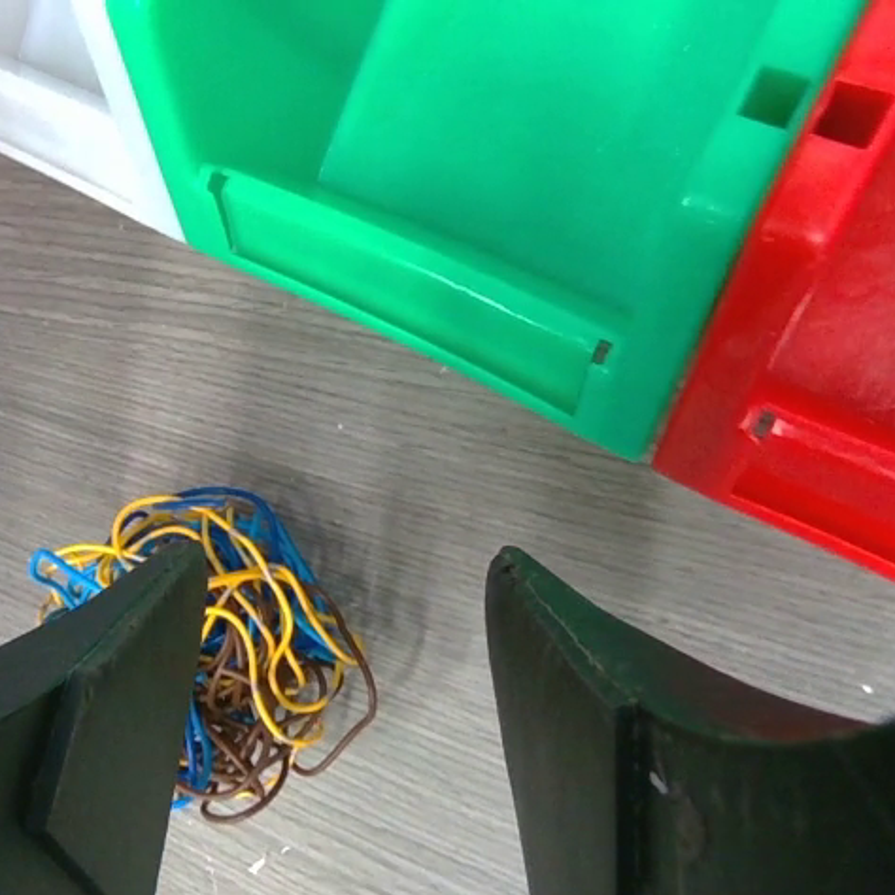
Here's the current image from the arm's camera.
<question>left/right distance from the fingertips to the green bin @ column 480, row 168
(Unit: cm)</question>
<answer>Right 3.4 centimetres.</answer>
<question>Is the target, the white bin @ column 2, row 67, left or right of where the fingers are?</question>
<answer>Left.</answer>
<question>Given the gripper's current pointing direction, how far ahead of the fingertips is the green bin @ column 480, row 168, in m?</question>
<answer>Approximately 0.101 metres.</answer>
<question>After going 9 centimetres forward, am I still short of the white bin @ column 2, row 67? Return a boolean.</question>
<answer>True</answer>
